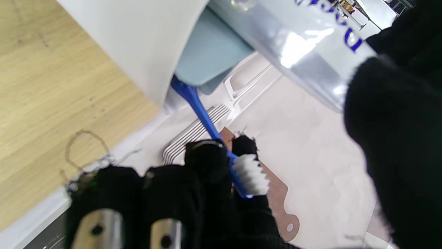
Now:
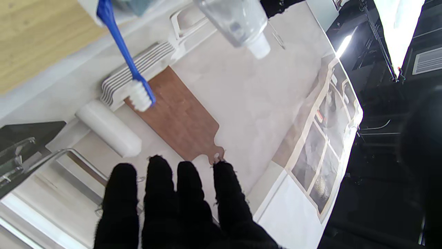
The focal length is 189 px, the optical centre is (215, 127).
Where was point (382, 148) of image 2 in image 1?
out of view
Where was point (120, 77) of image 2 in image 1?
[179, 144]
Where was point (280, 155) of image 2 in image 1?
[378, 223]
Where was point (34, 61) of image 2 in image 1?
[108, 140]
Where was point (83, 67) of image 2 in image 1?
[148, 138]
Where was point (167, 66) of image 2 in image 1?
[224, 127]
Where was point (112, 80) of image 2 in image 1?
[172, 148]
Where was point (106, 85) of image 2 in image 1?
[167, 153]
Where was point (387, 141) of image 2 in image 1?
out of view
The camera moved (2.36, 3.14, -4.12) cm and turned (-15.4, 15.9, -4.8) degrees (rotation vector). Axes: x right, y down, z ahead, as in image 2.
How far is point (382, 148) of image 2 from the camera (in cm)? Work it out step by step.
Match in image 1: out of view, so can't triangulate
Depth ≈ 289.4 cm
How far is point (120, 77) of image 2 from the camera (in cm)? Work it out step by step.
Match in image 1: (179, 144)
Lens distortion: small
Corrected for the turn = (179, 144) rotated by (15.4, -15.9, 4.8) degrees = (119, 86)
Disparity in y = 86 - 77 = 9 px, too small to triangulate
Depth ≈ 47.4 cm
